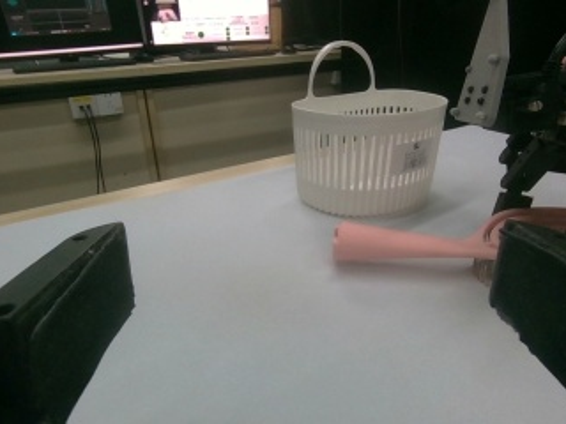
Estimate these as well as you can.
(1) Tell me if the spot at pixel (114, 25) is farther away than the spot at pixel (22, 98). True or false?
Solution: true
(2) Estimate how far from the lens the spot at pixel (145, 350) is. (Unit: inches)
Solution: 8.9 in from the camera.
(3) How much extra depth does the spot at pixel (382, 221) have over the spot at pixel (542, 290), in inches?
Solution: 11.3 in behind.
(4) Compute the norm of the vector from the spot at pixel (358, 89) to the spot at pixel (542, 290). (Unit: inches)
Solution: I'd say 59.5 in.
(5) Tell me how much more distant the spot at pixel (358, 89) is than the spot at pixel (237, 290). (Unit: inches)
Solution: The spot at pixel (358, 89) is farther by 47.7 in.
